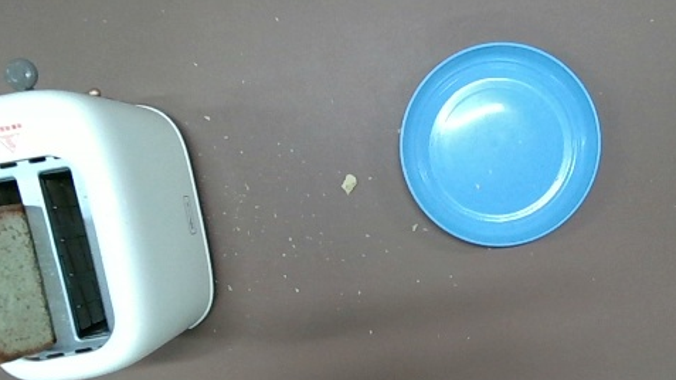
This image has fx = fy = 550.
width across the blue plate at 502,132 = 19.9cm
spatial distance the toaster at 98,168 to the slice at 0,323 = 12.4cm
